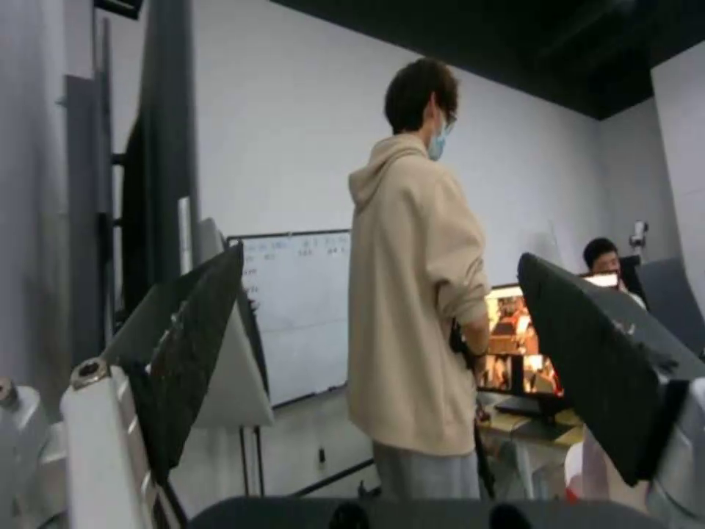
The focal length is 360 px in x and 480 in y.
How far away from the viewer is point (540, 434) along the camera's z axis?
1.430 meters

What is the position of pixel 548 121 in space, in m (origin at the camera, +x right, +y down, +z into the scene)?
(2.686, -1.495, 4.874)

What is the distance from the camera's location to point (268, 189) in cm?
287.2

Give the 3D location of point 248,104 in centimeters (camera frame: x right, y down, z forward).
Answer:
(-85.3, -98.9, 289.2)

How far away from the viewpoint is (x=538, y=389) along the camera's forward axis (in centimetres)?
144.3

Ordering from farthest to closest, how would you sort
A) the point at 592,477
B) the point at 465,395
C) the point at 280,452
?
the point at 280,452, the point at 465,395, the point at 592,477

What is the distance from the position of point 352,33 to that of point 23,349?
3495 mm

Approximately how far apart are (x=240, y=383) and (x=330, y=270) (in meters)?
1.454

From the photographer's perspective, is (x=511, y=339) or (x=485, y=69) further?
(x=485, y=69)

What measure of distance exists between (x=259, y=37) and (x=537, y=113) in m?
3.725

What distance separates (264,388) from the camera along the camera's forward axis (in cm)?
155.3

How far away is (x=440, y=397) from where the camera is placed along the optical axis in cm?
96.8

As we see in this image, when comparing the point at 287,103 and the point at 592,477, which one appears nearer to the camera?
the point at 592,477

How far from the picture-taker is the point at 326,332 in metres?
2.825

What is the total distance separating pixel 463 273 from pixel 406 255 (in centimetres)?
16.6

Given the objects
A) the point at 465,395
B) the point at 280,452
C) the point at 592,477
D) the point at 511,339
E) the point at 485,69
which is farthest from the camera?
the point at 485,69

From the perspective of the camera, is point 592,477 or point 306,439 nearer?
point 592,477

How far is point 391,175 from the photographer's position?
1144mm

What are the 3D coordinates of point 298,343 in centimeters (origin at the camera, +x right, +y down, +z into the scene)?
(-41.6, 43.7, 271.3)

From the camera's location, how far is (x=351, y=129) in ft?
10.877

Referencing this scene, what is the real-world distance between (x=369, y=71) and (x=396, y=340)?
9.641ft

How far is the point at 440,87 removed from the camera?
1286 mm

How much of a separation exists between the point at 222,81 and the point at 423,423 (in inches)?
103.56
